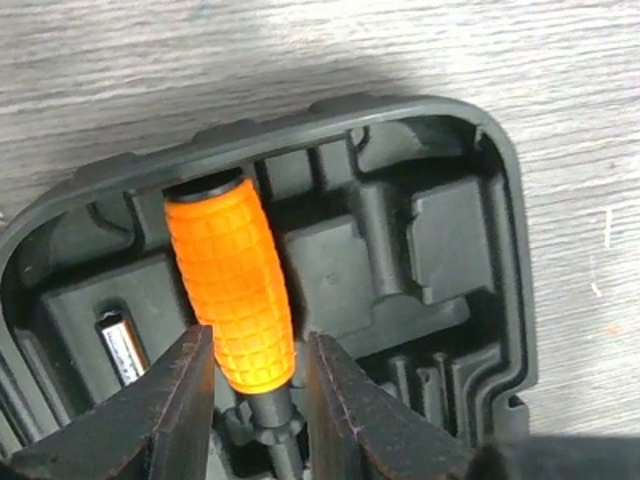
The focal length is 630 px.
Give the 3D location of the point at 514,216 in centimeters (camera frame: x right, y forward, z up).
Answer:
(5.5, 18.6, 0.6)

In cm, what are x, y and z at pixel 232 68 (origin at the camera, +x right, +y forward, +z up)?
(-2.4, 17.2, 4.7)

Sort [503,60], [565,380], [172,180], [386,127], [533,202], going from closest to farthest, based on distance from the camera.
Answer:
[172,180] < [386,127] < [503,60] < [533,202] < [565,380]

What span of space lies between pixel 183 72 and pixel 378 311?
0.094 metres

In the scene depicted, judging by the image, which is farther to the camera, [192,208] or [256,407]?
[256,407]

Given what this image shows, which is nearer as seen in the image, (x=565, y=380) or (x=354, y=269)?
(x=354, y=269)

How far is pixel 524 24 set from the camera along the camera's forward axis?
194mm

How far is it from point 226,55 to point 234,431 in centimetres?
11.5

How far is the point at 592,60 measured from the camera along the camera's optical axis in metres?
0.207

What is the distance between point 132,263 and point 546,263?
151mm

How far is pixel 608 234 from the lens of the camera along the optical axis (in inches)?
9.44

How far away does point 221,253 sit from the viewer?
15.5 cm

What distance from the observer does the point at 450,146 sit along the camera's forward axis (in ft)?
0.598

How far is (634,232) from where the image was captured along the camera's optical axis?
24.4 centimetres

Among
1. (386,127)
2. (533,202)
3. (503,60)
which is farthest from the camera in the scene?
(533,202)

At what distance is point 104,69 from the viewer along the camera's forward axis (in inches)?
6.36

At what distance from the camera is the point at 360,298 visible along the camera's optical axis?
185 millimetres

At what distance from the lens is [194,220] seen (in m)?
0.151

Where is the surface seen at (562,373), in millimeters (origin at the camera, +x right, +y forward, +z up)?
(99, 264, -55)

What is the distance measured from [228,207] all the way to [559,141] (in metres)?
0.122

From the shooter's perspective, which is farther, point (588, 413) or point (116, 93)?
point (588, 413)

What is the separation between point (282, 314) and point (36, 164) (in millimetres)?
78
